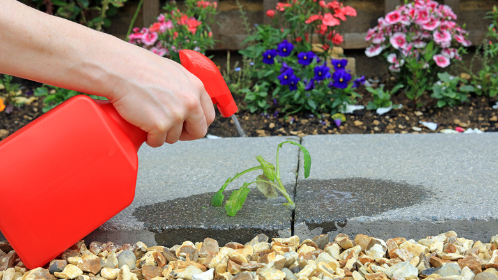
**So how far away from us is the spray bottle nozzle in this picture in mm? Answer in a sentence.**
Its depth is about 735 millimeters.

